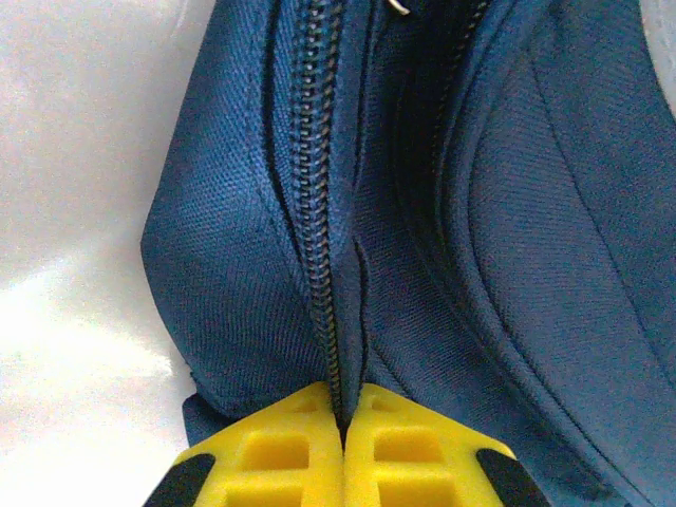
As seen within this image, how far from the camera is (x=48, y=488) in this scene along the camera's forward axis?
0.113 meters

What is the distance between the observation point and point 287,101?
0.073 meters

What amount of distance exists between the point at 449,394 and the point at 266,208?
9.2cm

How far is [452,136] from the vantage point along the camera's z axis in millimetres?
100

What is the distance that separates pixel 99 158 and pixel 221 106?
3.4cm

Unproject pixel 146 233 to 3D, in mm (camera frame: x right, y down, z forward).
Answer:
(-42, -4, 90)

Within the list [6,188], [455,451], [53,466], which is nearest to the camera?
[455,451]

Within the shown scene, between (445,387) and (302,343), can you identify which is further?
(445,387)

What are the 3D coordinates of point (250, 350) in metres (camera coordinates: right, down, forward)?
(-0.021, 0.023, 0.097)

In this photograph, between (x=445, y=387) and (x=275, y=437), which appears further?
(x=445, y=387)

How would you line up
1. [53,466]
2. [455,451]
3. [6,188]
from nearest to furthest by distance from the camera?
[455,451], [6,188], [53,466]

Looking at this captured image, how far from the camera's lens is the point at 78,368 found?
0.343ft

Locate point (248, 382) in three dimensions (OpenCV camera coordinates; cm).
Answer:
(-2.2, 3.3, 10.3)

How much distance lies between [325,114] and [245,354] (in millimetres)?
58

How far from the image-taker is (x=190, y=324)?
0.096m

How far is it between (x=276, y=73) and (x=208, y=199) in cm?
2.7

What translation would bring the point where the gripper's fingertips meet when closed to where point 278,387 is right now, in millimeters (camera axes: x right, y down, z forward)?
(-17, -1, 9)

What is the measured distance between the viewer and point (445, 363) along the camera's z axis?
0.425 ft

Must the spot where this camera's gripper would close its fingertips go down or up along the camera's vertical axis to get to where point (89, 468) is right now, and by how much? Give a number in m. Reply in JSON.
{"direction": "down", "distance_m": 0.027}

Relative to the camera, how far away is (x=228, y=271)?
0.087 meters

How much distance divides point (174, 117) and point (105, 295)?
4.6cm

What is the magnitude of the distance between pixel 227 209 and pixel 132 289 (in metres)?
0.042

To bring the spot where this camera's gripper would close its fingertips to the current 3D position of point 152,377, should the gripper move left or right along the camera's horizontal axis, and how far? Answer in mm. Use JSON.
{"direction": "left", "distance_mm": 54}

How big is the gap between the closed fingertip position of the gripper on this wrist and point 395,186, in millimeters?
55

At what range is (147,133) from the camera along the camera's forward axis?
93mm

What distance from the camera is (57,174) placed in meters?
0.088
